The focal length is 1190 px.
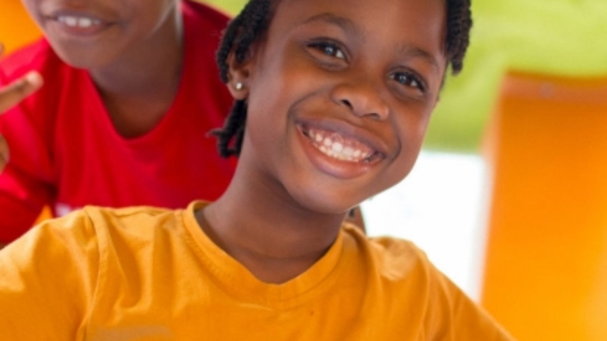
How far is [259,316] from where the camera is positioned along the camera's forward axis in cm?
91

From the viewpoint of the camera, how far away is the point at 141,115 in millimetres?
1318

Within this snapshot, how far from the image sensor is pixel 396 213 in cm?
177

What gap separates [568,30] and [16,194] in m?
0.86

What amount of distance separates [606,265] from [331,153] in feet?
2.78

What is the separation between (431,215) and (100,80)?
626mm

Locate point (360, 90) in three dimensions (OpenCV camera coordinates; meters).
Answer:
(0.04, -0.06, 0.91)

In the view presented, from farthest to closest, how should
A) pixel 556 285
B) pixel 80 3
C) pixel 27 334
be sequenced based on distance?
pixel 556 285, pixel 80 3, pixel 27 334

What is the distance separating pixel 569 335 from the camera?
1666 mm

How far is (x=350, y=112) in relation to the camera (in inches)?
36.1

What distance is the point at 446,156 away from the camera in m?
1.80

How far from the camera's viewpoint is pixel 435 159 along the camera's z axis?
1.80 m

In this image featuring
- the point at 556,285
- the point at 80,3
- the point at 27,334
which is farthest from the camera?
the point at 556,285

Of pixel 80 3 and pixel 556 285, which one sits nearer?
pixel 80 3

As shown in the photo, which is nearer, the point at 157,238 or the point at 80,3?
the point at 157,238

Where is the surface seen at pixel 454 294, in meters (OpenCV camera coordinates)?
(0.13, 0.11, 1.04)

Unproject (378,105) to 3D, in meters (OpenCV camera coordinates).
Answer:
(0.06, -0.05, 0.92)

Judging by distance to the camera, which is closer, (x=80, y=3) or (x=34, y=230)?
(x=34, y=230)

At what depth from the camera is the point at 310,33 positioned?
3.13 ft

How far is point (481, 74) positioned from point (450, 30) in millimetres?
783

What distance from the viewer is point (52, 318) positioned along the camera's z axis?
2.74 feet

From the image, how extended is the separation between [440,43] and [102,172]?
476 millimetres

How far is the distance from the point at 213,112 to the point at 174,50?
0.29ft
